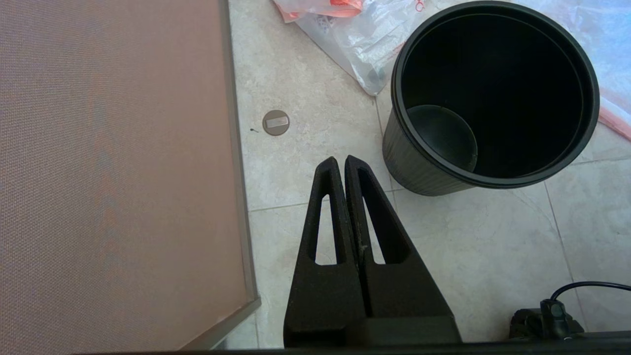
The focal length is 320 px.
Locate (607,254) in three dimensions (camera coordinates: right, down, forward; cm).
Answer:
(56.8, 14.1, 61.3)

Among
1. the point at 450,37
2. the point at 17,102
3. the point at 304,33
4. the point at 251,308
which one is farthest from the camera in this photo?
the point at 304,33

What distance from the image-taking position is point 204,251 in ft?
1.403

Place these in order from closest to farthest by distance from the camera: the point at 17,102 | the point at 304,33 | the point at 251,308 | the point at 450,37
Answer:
the point at 17,102 < the point at 450,37 < the point at 251,308 < the point at 304,33

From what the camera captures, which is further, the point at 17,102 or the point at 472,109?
the point at 472,109

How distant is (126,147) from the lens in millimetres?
298

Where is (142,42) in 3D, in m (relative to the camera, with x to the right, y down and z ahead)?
(-0.190, -0.154, 0.350)

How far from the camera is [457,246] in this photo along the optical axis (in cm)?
62.9

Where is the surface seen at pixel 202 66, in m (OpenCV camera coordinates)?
(-0.185, -0.190, 0.526)

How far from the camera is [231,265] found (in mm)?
525

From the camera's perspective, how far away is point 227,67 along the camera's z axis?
68.6 centimetres

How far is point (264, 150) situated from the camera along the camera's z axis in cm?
69.6

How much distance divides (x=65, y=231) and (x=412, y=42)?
40.9 cm

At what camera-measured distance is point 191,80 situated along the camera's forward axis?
47.2cm

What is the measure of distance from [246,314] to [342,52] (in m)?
0.560

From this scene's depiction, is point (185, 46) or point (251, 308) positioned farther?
point (251, 308)

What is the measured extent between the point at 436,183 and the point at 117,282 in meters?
0.410

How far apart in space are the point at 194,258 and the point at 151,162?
0.444 feet

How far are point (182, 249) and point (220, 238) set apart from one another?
11.8 centimetres

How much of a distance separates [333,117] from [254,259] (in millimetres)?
344

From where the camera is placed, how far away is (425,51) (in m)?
0.468

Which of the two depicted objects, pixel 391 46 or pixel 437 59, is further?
pixel 391 46

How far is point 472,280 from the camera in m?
0.616
